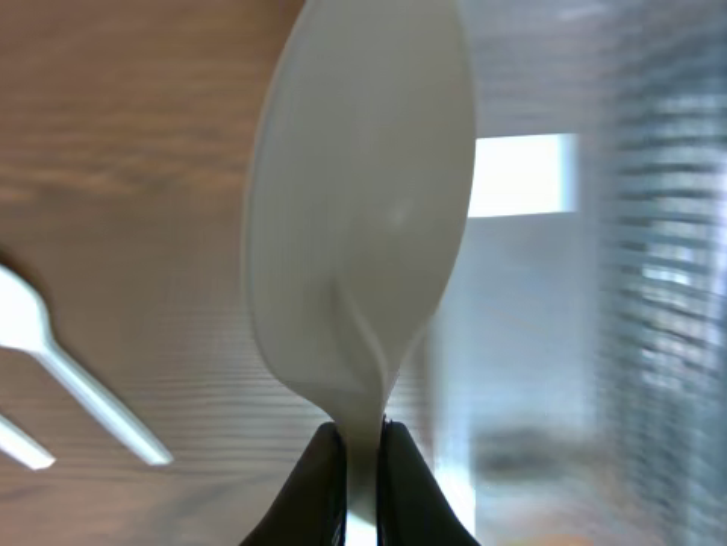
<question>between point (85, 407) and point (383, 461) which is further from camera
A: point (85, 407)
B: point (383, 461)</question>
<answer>A</answer>
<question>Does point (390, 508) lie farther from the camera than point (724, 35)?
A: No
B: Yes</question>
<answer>A</answer>
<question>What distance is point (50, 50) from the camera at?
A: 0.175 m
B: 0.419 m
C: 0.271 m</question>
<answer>C</answer>
